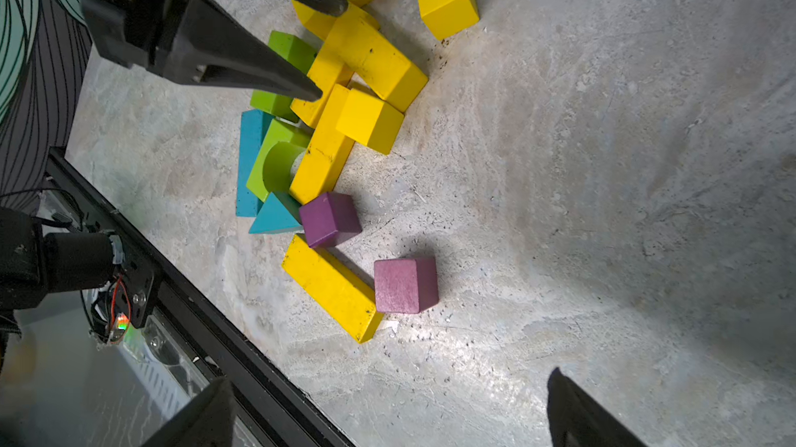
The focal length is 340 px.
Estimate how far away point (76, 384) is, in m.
0.446
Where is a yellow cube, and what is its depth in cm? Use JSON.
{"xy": [371, 121], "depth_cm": 22.5}
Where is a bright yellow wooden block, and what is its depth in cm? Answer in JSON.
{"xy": [328, 281], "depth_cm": 24.8}
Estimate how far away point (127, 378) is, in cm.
38.5
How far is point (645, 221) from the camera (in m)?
0.175
